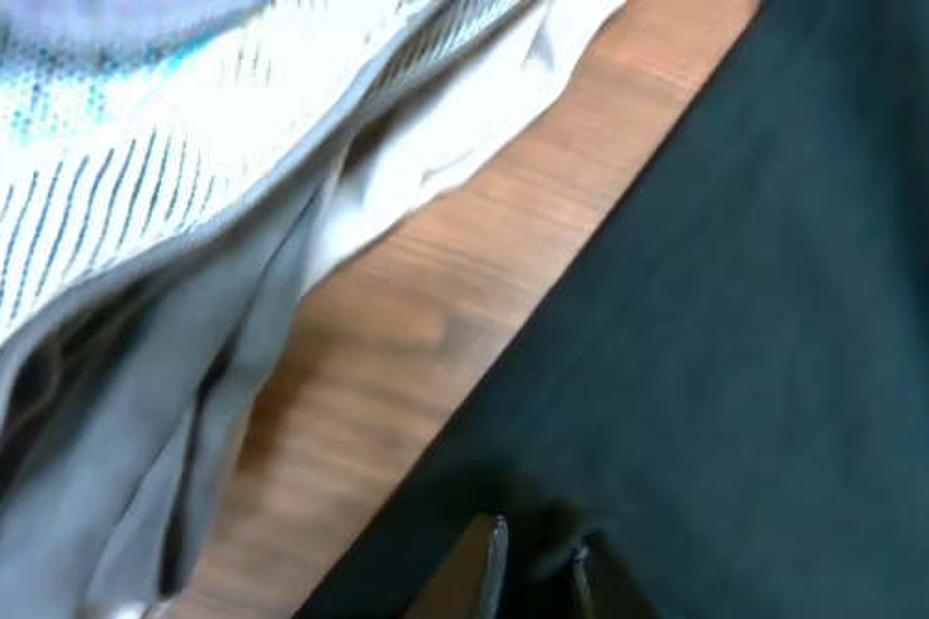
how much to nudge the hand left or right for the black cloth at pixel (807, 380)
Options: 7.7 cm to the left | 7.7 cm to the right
7.7 cm to the right
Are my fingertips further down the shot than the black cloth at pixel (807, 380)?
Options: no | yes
yes
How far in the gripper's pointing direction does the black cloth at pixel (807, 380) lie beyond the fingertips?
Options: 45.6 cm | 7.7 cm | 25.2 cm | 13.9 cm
7.7 cm
